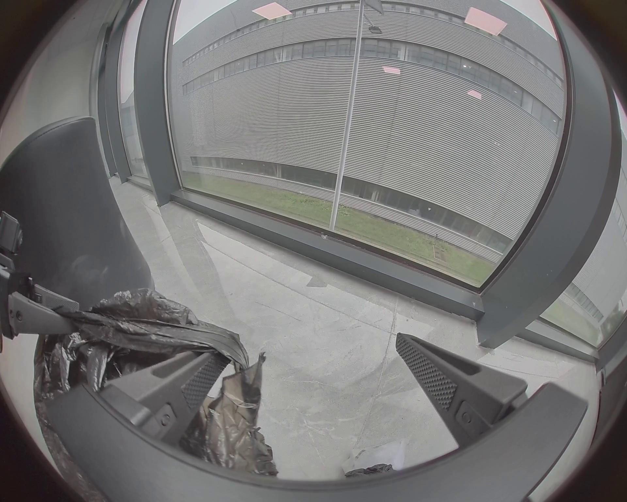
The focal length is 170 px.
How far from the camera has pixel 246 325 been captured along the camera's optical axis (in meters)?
0.314

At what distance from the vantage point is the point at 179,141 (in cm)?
57.5

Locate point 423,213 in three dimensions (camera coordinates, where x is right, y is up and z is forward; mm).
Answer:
(266, 90, 359)

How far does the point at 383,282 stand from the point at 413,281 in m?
0.078

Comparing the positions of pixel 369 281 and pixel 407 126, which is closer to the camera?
pixel 407 126

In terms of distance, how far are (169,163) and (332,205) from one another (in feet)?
2.844

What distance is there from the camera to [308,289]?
1.297 feet

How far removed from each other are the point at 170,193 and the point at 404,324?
1141 mm

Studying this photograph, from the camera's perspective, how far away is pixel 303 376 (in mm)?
252

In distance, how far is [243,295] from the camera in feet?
1.203

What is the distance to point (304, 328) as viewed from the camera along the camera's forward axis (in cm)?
32.1

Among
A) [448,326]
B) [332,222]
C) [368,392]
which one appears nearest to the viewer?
[368,392]

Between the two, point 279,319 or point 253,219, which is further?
point 253,219

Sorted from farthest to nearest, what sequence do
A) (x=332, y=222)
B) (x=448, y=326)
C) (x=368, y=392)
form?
(x=332, y=222) > (x=448, y=326) > (x=368, y=392)

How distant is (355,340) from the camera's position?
306 mm

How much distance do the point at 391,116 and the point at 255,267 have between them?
0.483 metres

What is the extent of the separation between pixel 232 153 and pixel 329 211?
0.402 metres

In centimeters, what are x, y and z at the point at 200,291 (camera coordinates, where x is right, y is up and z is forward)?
(-27.8, -9.8, 36.2)

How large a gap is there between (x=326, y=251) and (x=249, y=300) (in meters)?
0.228

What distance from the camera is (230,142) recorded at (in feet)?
1.580

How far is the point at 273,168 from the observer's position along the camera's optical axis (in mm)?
475

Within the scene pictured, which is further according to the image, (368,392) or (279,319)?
(279,319)

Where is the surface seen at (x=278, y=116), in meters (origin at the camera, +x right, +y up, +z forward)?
(-0.094, 0.361, 0.375)
